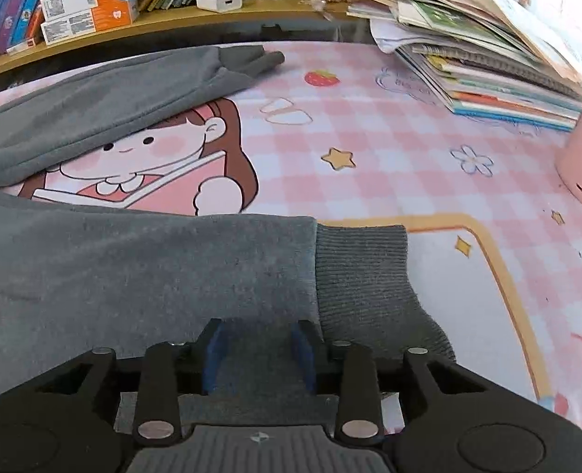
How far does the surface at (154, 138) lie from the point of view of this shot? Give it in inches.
About 10.6 inches.
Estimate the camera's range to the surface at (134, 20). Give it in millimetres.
About 389 millimetres.
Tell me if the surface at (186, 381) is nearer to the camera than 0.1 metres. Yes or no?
Yes.
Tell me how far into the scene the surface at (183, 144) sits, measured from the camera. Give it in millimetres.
About 263 millimetres.
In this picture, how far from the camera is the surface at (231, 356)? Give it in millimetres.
About 132 millimetres.
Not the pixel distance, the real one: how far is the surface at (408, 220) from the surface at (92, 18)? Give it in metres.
About 0.480 metres.
